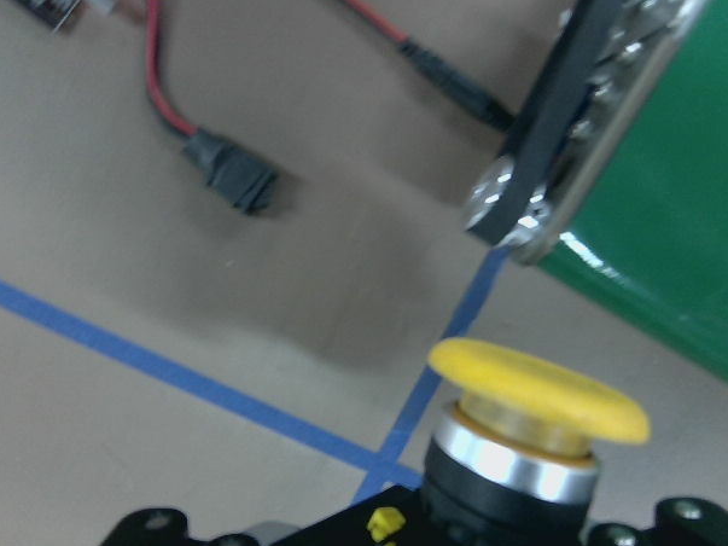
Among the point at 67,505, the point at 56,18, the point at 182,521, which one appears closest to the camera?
the point at 182,521

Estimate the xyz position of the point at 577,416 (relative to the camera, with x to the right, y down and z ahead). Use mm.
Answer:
(45, 30, 116)

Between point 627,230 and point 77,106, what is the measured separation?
21.5 cm

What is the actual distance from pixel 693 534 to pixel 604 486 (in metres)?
0.184

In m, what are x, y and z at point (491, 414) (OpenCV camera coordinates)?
(0.028, 0.031, 0.122)

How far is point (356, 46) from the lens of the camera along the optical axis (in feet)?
0.779

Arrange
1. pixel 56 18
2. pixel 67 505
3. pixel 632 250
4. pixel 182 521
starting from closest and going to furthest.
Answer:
pixel 182 521
pixel 632 250
pixel 56 18
pixel 67 505

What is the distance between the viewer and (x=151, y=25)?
22.6 centimetres

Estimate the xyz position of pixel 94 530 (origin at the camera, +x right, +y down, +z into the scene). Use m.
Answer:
(-0.121, 0.116, 0.250)

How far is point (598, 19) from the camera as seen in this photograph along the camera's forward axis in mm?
187

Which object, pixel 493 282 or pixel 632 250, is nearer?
pixel 632 250

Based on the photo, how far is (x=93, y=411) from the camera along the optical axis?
244 millimetres

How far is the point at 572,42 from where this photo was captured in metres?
0.188

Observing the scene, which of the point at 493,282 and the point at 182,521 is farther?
the point at 493,282

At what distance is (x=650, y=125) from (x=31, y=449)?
0.906 feet

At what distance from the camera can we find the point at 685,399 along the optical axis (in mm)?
270

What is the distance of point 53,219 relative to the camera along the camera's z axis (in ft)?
0.765

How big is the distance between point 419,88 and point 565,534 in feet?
0.616

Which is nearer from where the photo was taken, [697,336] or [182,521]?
[182,521]

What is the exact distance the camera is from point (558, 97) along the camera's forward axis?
0.185 metres

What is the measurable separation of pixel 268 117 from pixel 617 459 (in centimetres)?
22.9

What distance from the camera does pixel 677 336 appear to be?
0.191 metres

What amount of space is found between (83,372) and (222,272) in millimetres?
74
